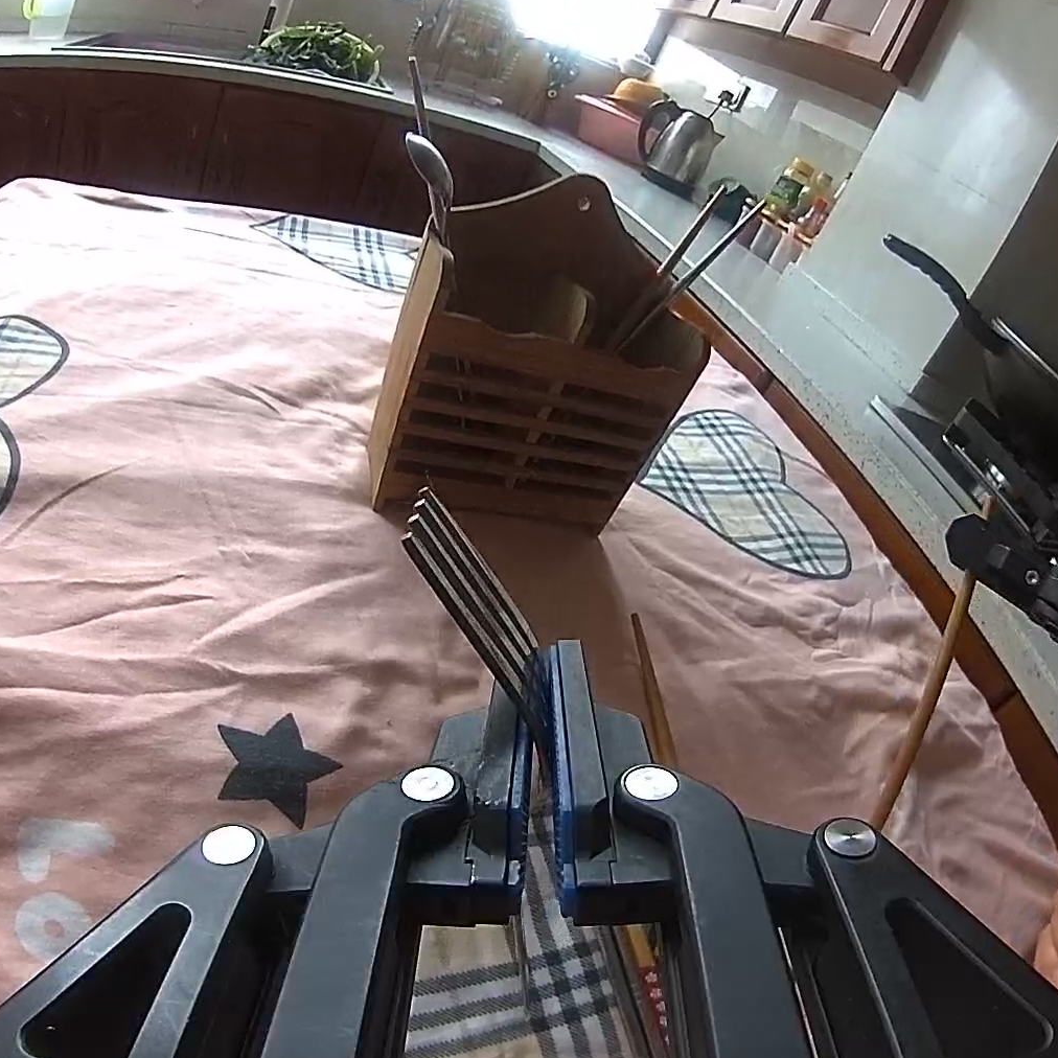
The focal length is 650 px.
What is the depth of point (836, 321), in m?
0.978
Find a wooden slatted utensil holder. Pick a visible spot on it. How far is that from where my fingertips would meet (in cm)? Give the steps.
Where the fingertips would meet: at (530, 664), depth ≈ 13.1 cm
Wooden slatted utensil holder: at (508, 407), depth ≈ 31.3 cm
Ahead = object depth - fingertip depth = 31.3 - 13.1 = 18.2 cm
Right of the fingertips ≈ -1.1 cm
Down from the fingertips ≈ -7.8 cm
Distance = √(ahead² + right² + down²) = √(18.2² + (-1.1)² + (-7.8)²) = 19.8 cm
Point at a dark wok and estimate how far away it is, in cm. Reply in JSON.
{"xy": [1054, 401], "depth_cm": 55.5}
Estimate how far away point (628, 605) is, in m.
0.351
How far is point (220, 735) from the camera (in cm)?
20.5
